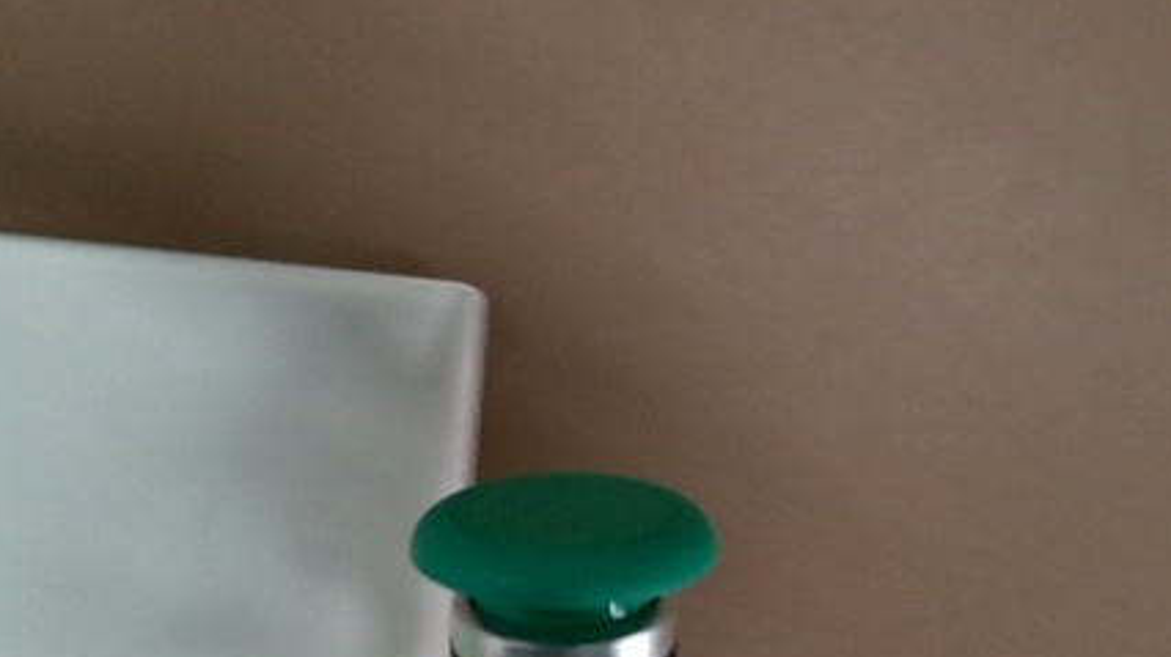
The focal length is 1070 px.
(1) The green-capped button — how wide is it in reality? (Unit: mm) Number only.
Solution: 39
